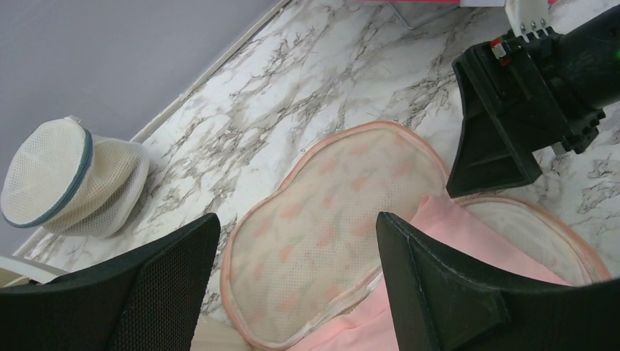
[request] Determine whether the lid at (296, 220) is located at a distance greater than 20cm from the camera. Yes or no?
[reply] yes
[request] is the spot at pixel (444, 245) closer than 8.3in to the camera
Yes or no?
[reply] yes
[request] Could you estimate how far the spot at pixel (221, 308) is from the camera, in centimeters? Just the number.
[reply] 39.4
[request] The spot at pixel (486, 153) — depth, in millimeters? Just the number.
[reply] 237
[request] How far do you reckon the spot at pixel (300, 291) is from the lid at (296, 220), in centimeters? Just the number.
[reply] 8.9
